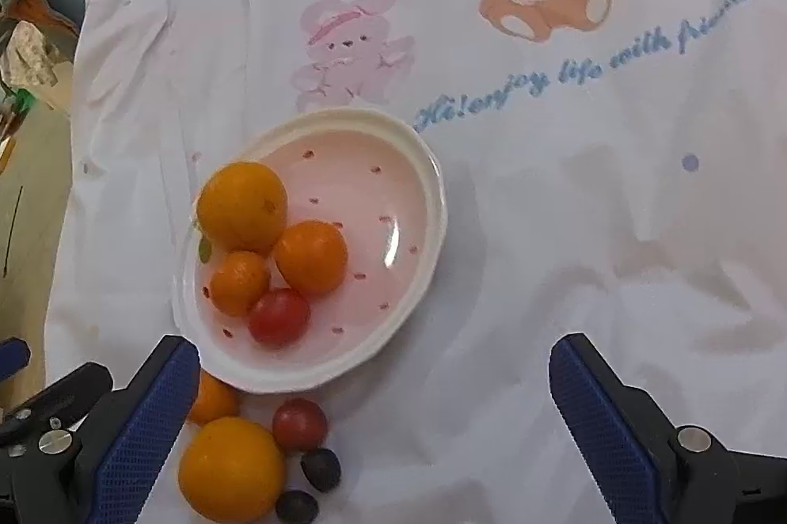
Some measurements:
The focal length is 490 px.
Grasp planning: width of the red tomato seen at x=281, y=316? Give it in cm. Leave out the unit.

3.3

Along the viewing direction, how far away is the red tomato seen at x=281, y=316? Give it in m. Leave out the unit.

0.276

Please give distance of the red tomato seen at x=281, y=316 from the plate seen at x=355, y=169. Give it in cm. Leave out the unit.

11.5

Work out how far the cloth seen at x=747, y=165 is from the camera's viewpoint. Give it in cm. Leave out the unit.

20.8

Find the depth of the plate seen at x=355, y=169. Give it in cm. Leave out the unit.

33.5

